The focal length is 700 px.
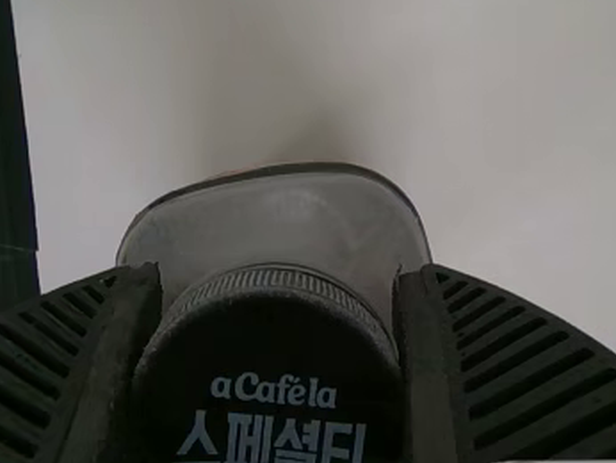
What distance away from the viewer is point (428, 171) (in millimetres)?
256

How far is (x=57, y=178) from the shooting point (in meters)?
0.256

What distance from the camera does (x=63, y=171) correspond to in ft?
0.840

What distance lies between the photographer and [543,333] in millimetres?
93

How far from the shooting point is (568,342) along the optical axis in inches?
3.55

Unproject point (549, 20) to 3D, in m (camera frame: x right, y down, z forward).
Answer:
(0.087, -0.076, 0.249)

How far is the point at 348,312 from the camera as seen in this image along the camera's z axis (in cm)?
9.0

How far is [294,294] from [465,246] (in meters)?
0.180

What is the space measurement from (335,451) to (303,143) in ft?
0.573

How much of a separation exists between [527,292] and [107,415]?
0.209 metres

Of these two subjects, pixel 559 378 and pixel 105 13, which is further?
pixel 105 13

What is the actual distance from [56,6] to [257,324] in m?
0.200

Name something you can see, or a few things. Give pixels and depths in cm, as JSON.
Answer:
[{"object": "black cap", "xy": [269, 428], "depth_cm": 9.1}]

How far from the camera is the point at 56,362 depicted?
0.092 m

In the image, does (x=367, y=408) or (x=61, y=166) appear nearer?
(x=367, y=408)

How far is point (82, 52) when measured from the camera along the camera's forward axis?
0.250 meters

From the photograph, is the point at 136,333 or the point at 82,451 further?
the point at 136,333

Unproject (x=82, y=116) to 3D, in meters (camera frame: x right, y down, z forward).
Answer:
(-0.081, -0.041, 0.253)
